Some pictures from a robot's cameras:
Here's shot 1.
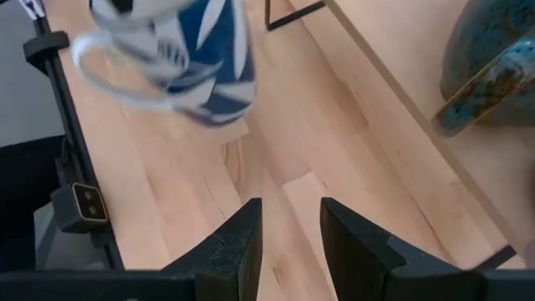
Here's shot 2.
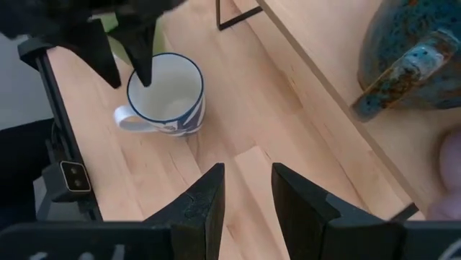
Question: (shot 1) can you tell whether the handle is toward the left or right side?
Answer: Right

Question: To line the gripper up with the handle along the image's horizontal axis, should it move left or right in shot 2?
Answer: Right

